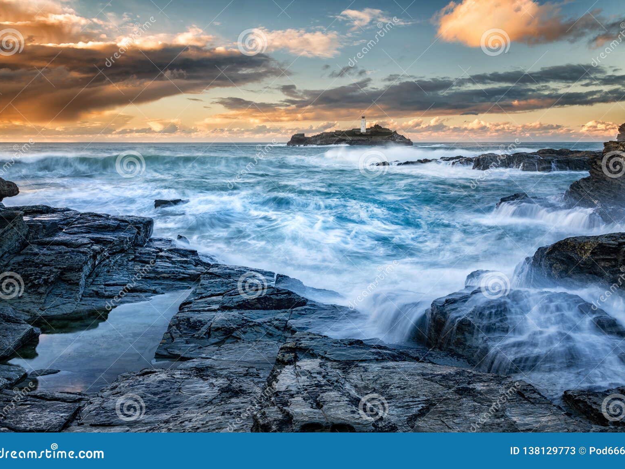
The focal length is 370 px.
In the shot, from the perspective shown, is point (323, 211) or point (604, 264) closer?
point (604, 264)

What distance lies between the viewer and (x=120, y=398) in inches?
161

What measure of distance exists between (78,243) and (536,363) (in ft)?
31.6

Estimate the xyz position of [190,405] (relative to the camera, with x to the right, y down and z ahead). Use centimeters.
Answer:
(-126, 177, 388)

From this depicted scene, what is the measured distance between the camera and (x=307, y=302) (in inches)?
297

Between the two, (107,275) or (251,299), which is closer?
(251,299)

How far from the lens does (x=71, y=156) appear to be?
42.1 m

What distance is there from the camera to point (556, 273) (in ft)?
26.4

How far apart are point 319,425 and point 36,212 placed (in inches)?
462

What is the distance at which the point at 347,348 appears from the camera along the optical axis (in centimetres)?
521

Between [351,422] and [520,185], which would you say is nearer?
[351,422]

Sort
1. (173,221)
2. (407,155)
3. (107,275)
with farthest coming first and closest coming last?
(407,155) → (173,221) → (107,275)

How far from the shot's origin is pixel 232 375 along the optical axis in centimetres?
465

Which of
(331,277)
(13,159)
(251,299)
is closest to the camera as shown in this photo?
(251,299)

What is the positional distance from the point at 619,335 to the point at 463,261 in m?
6.46

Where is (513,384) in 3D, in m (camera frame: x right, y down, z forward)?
(2.18, 1.63, 4.06)

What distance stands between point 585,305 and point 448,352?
2.69 m

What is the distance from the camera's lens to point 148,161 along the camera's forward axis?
41.9 metres

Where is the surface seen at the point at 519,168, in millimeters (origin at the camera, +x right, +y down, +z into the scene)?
(19069, -6097, 34502)

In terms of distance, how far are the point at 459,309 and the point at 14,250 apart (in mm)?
9136

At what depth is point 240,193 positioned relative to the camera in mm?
22788

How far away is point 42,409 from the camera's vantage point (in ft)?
13.4

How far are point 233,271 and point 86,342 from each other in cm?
355
